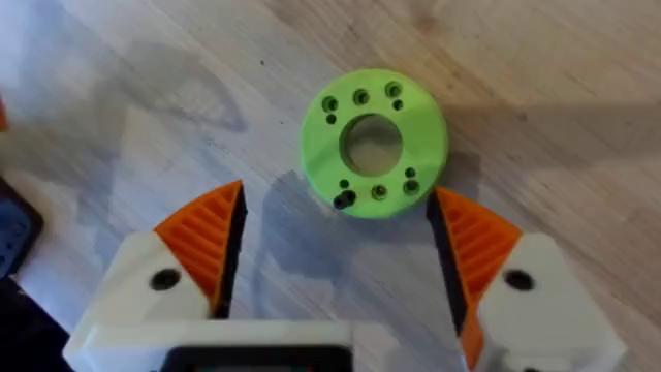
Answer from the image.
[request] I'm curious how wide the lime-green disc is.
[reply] 3.4 in wide.
